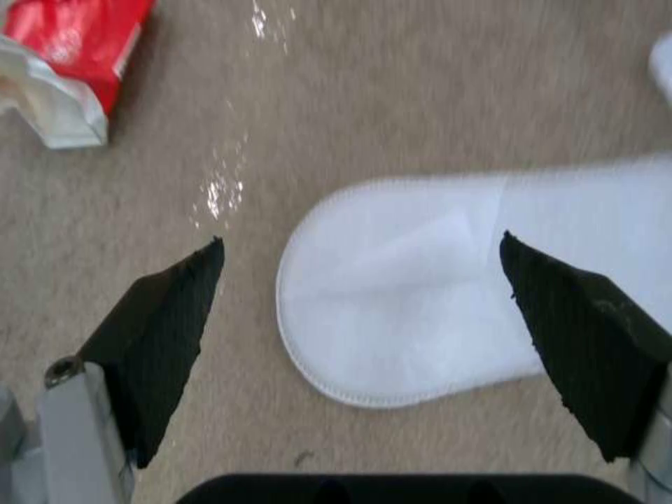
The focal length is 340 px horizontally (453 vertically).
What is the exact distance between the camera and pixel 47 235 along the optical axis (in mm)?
293

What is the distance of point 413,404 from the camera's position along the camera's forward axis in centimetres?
22.0

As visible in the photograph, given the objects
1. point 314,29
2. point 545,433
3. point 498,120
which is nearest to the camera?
point 545,433

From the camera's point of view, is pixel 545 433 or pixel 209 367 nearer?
pixel 545 433

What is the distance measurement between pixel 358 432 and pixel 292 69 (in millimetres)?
206

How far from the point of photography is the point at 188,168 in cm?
27.3

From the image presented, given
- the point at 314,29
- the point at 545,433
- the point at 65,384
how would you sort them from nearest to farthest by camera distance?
the point at 65,384 < the point at 545,433 < the point at 314,29

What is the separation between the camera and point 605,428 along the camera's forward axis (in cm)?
8.2

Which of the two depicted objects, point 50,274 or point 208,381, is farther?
point 50,274

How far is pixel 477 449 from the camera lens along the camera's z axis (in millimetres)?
211

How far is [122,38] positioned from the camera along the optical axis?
0.261m

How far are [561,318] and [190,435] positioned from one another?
0.801 ft

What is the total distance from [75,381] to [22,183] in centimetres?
33.7

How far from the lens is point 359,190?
0.240m

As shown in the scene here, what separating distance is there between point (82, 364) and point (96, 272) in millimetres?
255

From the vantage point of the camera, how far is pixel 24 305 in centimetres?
28.9

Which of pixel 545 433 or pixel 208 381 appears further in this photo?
pixel 208 381

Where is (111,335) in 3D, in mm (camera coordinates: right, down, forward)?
(-51, 14, 76)

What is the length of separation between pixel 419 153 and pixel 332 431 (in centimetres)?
15.5

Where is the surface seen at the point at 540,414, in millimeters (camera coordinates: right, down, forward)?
(124, 74, 206)

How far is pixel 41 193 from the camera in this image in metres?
0.298

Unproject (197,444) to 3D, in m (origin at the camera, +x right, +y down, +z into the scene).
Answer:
(-0.101, 0.105, 0.246)

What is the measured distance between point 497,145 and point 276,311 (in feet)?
0.565
